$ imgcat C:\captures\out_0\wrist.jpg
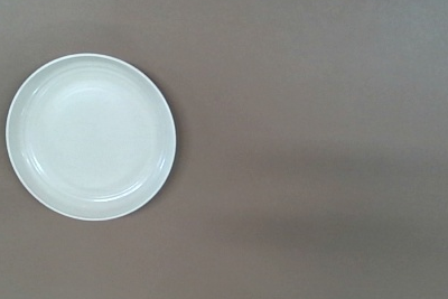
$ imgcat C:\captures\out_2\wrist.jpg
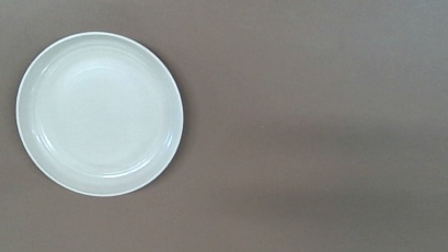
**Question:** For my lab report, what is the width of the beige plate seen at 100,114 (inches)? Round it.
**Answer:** 8 in

